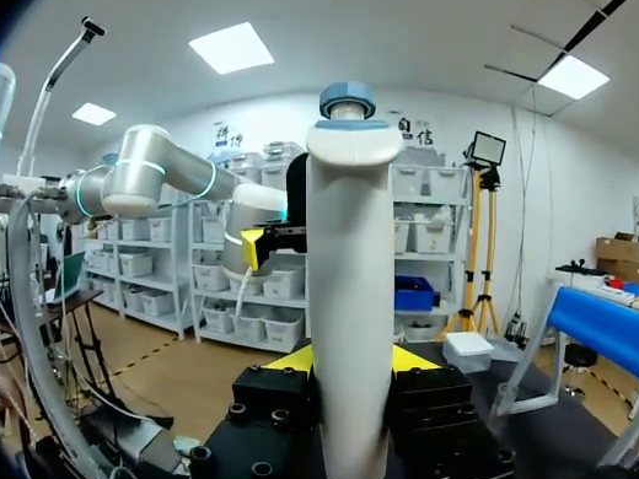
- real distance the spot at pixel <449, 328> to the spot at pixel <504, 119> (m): 2.26
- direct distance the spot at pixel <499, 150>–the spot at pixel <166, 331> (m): 3.53
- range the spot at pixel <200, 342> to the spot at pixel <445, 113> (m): 3.35
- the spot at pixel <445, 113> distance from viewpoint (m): 2.19
